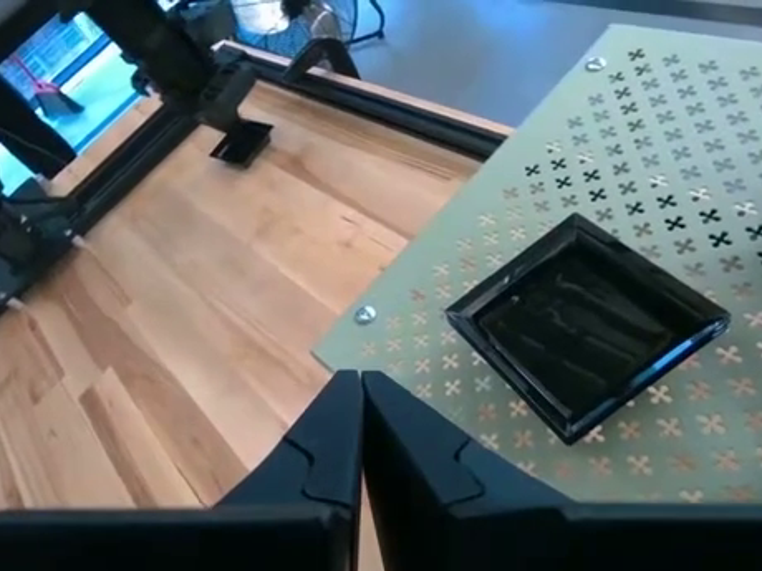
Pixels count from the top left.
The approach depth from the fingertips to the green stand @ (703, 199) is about 11.0 cm.
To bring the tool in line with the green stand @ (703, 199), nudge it right.
